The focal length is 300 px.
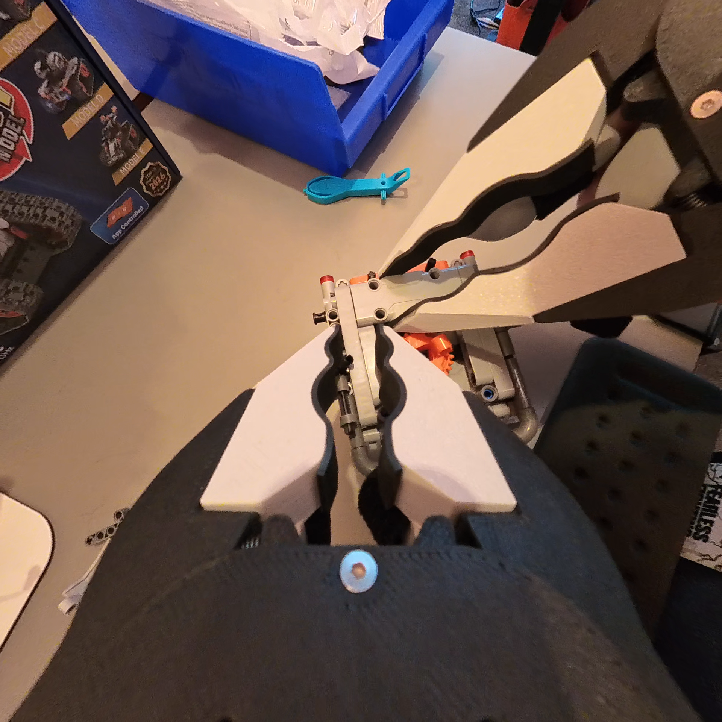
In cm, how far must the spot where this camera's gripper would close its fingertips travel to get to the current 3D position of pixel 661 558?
24.2

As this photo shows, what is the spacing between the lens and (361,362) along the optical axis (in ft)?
0.465

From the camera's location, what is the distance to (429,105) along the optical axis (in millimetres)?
313

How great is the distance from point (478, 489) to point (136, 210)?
36.4cm

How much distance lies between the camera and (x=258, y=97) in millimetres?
247

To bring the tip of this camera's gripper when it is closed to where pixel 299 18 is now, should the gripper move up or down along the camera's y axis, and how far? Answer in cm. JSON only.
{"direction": "up", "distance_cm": 23.3}

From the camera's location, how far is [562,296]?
102mm

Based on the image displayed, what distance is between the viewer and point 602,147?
102mm

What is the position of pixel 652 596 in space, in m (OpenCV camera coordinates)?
(0.182, 0.147, 0.189)

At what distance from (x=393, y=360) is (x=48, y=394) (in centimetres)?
31.7

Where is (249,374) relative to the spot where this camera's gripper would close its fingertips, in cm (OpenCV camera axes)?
(-9.4, 2.7, 10.4)

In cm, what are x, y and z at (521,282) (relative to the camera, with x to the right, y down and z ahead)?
(5.8, -2.8, 10.9)

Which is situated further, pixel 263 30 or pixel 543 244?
pixel 263 30

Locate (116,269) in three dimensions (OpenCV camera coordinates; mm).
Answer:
(-229, -86, 284)

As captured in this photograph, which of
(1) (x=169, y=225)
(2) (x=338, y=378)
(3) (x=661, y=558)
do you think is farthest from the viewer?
(1) (x=169, y=225)

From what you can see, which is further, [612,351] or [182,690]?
[612,351]

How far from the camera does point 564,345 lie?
0.816 feet

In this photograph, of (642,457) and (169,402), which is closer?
(642,457)

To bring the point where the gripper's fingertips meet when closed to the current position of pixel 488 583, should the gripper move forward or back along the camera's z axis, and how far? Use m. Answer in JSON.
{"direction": "back", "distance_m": 0.104}

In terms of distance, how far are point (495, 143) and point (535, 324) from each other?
18.1 cm

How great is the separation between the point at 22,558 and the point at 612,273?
0.396m

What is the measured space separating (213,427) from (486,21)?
256.2 centimetres

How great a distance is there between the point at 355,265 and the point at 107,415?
246 mm

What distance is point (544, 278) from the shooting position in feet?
0.344

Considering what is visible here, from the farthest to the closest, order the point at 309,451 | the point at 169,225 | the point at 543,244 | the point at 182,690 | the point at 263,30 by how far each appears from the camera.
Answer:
the point at 169,225 → the point at 263,30 → the point at 543,244 → the point at 309,451 → the point at 182,690

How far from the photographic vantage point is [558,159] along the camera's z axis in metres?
0.099

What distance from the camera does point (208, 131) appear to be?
318 mm
